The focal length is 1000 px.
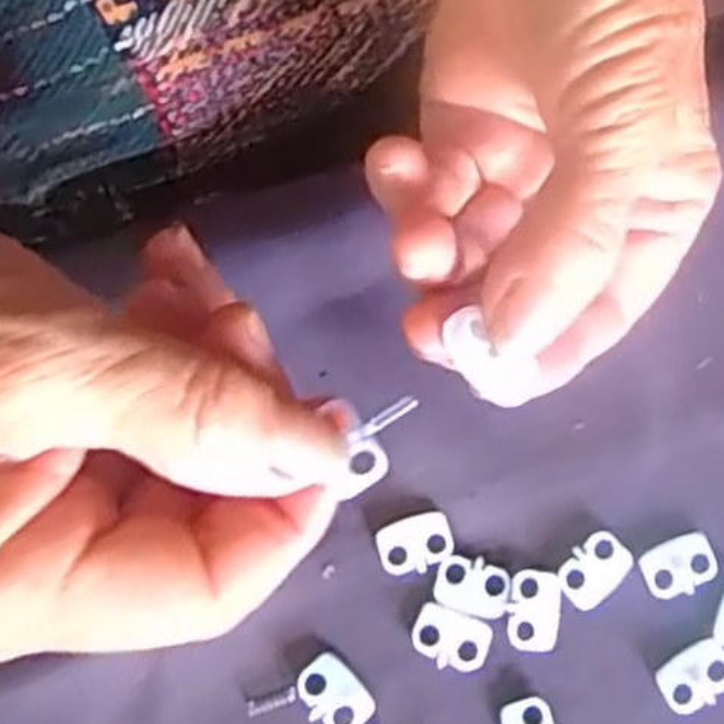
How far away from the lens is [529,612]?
0.822ft

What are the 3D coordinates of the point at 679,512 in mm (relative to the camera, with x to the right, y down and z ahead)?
(82, 39, 253)

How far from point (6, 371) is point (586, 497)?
0.149m

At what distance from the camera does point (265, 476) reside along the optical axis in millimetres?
182

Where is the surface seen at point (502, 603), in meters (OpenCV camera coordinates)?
(0.035, 0.060, 0.252)

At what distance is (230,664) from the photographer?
0.840 feet

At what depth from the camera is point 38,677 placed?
0.851ft

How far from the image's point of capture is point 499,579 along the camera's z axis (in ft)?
0.830

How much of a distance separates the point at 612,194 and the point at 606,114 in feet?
0.054

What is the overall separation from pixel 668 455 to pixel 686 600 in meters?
0.036

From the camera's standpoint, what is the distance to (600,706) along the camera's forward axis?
246 mm

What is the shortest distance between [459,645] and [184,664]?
6.7cm

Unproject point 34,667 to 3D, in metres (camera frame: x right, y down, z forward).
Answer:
(-0.078, 0.073, 0.261)

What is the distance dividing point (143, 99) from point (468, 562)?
15.9cm

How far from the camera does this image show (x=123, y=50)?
264 mm

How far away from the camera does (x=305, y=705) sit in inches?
9.91

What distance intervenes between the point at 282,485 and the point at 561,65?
0.101 metres

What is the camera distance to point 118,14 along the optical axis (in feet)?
0.845

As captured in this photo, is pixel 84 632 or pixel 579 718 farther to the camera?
pixel 579 718
